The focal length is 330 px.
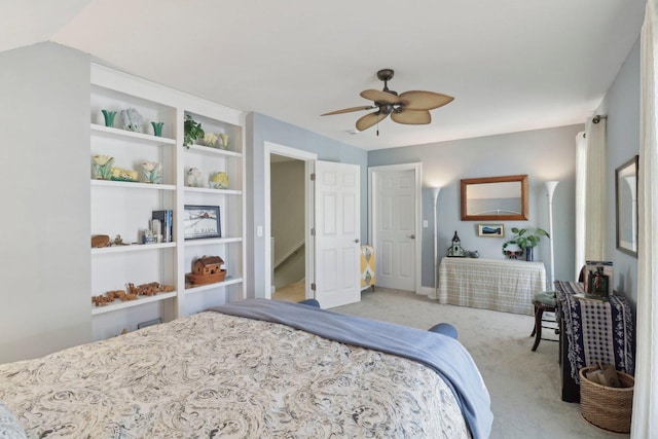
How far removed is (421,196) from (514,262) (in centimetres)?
163

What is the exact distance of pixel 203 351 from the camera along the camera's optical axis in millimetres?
1557

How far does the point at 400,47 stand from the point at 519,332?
311cm

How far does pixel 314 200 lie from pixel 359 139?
1.25 meters

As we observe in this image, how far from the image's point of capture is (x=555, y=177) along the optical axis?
425 centimetres

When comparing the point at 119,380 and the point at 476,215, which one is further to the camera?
the point at 476,215

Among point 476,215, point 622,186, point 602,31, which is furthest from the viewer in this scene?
point 476,215

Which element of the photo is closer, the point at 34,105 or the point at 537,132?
the point at 34,105

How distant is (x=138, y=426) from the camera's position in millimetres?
1018

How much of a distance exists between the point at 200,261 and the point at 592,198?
12.6 ft

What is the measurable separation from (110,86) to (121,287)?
164 cm

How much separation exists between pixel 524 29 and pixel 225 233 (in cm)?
316

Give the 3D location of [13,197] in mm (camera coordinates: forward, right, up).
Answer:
(1939, -1851, 127)

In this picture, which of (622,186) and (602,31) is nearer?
(602,31)

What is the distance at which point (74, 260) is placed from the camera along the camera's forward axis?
2.20 metres

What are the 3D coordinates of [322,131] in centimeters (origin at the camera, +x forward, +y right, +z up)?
(436, -9, 117)

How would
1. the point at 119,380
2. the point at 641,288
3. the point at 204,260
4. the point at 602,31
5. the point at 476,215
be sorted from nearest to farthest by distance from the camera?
the point at 119,380
the point at 641,288
the point at 602,31
the point at 204,260
the point at 476,215

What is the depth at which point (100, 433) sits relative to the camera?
3.19 feet

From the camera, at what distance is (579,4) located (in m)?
1.77

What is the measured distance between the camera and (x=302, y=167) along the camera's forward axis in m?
6.19

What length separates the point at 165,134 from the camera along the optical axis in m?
3.08

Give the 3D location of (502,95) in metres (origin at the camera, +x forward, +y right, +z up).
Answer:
(3.10, 1.62, 1.17)

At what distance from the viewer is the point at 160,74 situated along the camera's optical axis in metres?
2.66
